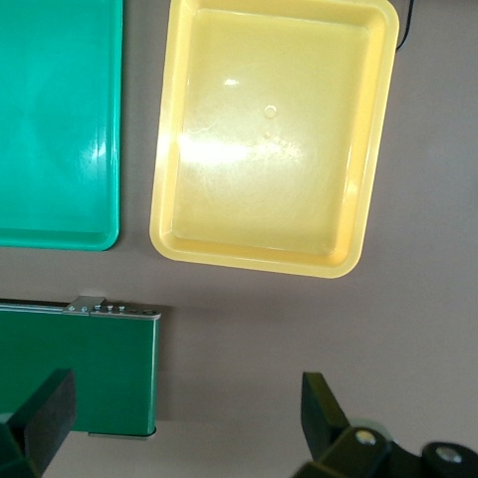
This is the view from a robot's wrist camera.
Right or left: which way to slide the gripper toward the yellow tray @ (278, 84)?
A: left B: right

B

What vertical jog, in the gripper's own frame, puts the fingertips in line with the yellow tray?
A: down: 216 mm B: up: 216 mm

B

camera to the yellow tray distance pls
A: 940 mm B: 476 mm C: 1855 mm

B

